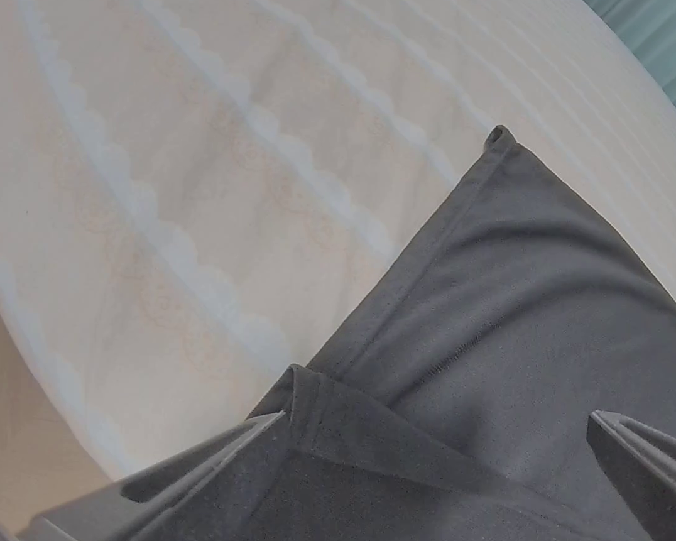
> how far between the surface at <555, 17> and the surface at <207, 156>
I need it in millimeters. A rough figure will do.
693 mm
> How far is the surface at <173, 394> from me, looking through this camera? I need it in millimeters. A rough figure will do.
128 mm
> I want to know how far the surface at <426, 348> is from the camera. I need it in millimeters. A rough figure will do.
149 mm
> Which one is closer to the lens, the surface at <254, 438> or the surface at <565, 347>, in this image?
the surface at <254, 438>
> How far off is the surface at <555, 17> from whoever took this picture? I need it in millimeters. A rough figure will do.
433 mm
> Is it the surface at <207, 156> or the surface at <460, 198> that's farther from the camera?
the surface at <460, 198>
